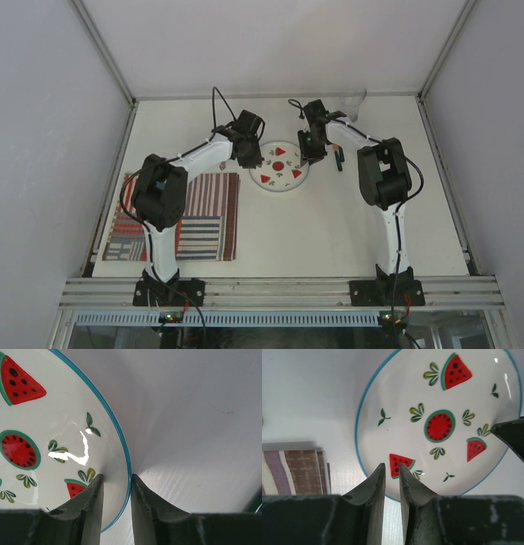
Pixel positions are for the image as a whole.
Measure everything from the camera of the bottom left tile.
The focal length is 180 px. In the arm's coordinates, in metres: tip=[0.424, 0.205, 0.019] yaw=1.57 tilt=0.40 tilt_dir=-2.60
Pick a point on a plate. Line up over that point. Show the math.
Plate: at (19, 448)
Spot straight below the gripper: (117, 476)
Gap right in the image: about -0.087 m
Gap up in the image: about 0.019 m
Image right, in the arm's axes = (cos(yaw), sin(yaw)) = (cos(1.57), sin(1.57)) = (0.001, 1.000)
Image up, in the arm's axes = (-sin(yaw), cos(yaw)) = (-1.000, 0.001)
Move = gap right * image right + gap up * image up = -0.087 * (0.001, 1.000) + 0.019 * (-1.000, 0.001) = (-0.019, -0.087) m
Goal = tip + move = (0.424, 0.205) + (-0.019, -0.087) = (0.405, 0.118) m
Length of the move = sqrt((-0.019)^2 + (-0.087)^2) = 0.089 m
Lined up to begin with (within 0.02 m)? 0.089 >= 0.02, so no
